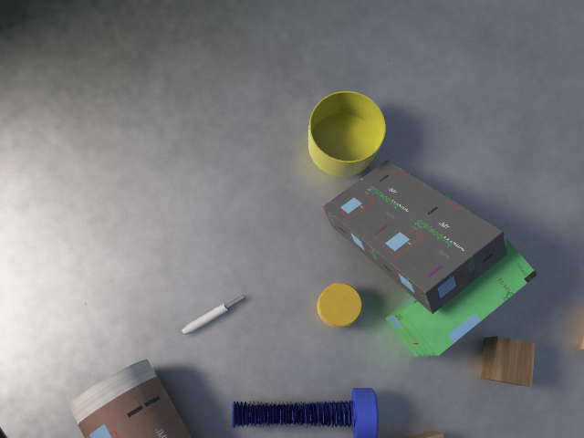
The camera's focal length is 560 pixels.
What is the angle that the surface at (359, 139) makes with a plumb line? Around 90 deg.
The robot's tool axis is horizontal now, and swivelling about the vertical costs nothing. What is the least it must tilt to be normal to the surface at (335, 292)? Around 90 deg.
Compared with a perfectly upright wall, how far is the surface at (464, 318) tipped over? Around 90 deg.
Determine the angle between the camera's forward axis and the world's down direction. Around 14 deg.
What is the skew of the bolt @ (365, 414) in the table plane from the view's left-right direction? Around 0 deg.
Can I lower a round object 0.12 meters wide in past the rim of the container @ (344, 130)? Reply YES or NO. NO.
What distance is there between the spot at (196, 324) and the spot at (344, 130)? Around 0.21 meters.
